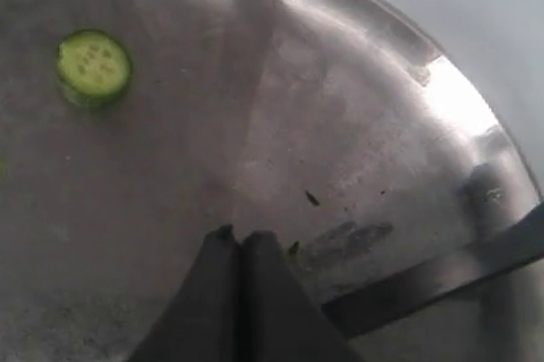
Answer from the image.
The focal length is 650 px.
<question>Of the right or left border of the picture, which does the plate at (367, 83) sit away from?</question>
<answer>Left.</answer>
<question>Does the part of the plate at (367, 83) fall inside the right half of the frame?</question>
<answer>Yes.</answer>
